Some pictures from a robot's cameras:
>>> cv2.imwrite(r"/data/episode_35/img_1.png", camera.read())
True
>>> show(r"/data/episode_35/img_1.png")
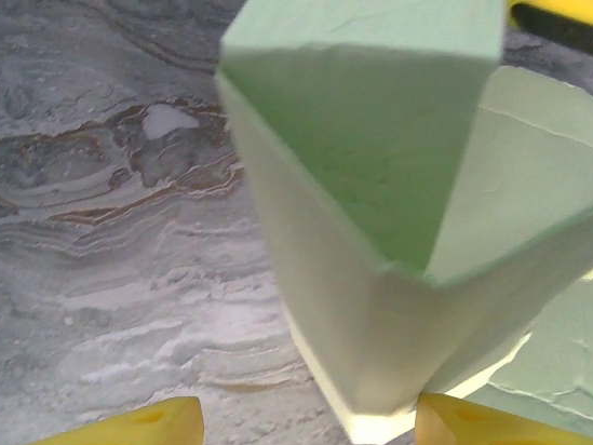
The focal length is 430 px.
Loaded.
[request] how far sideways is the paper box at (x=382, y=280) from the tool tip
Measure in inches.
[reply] 0.4 inches right, more or less.
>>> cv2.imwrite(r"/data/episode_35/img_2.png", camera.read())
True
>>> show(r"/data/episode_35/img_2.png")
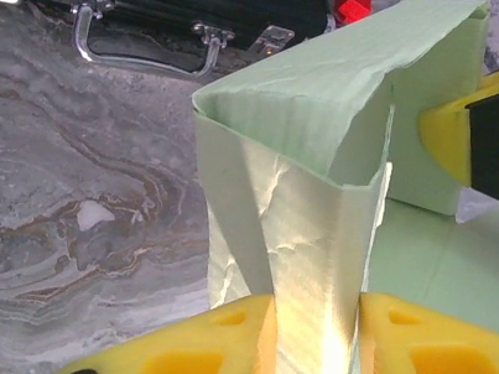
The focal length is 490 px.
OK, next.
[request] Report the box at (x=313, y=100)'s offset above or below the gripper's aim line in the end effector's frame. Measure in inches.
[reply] Moving 1.6 inches up aligns it.
